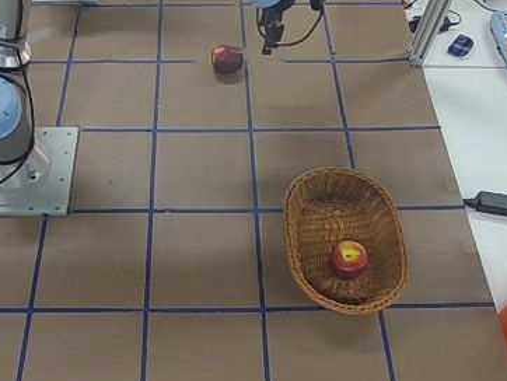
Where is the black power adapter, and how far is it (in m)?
(488, 202), 1.259 m
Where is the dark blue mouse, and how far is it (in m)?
(462, 45), 1.520 m
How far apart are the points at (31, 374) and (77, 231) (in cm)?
32.2
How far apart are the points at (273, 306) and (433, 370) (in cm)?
32.7
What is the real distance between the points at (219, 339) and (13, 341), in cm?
41.1
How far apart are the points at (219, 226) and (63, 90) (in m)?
0.580
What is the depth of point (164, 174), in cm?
123.0
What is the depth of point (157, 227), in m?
1.156
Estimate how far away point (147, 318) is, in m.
1.053
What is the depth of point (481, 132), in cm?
139.3
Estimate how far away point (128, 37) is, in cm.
146.4
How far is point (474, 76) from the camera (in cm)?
149.2
